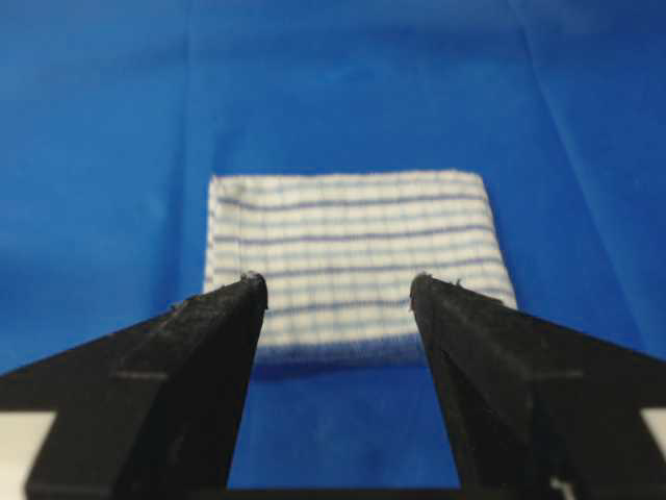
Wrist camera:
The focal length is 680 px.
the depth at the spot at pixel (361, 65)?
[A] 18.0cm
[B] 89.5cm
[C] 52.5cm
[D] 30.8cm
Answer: [C]
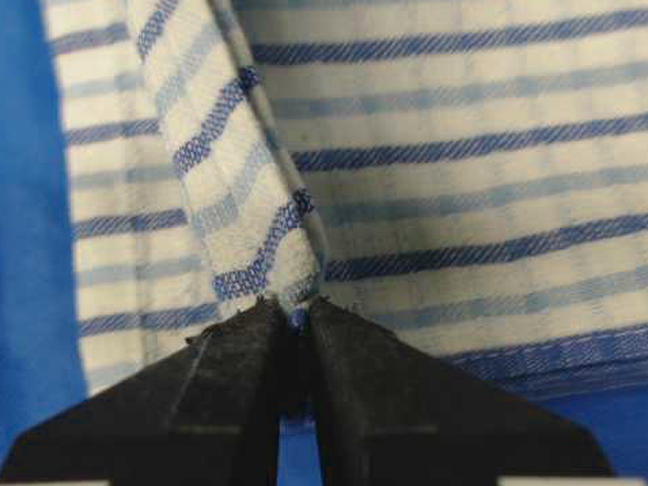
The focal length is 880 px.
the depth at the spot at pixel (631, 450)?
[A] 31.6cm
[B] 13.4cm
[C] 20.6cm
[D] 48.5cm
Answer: [C]
